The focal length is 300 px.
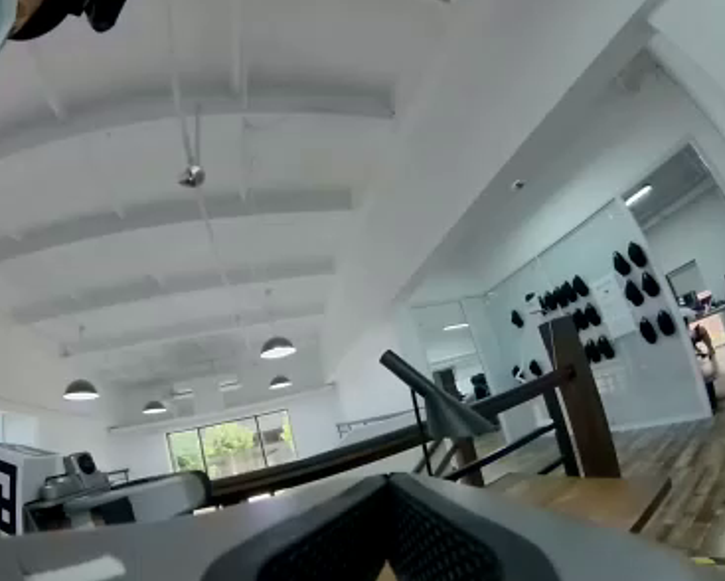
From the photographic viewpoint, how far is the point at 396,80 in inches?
105.00

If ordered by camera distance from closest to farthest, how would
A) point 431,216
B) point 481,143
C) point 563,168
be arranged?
point 481,143 < point 431,216 < point 563,168

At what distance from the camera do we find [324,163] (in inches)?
137.91

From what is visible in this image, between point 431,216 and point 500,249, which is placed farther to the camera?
point 500,249

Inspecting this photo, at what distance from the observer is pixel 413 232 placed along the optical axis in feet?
9.514

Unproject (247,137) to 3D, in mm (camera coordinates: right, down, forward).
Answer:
(-1176, -1577, 2876)

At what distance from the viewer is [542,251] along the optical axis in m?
3.622

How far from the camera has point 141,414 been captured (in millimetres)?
5656

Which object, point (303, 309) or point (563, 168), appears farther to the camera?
point (303, 309)

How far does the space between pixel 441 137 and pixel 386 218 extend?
4.124 ft

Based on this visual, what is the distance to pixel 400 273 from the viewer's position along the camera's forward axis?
10.650 feet

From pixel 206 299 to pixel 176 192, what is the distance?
2206mm

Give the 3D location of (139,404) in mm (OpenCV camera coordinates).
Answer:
(-5179, 2440, 5742)

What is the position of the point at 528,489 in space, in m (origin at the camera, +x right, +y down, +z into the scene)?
(0.570, 0.680, 0.800)

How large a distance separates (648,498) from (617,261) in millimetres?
3245

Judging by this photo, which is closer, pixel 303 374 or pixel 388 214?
pixel 388 214

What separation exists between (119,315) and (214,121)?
12.579 feet

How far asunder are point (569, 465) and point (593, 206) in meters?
3.040

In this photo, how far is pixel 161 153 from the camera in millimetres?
2693

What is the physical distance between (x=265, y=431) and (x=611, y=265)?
6.815 metres

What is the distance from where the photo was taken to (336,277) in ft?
18.258

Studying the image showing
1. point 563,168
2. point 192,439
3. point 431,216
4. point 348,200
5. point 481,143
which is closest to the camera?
point 481,143

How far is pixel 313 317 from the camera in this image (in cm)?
629.3
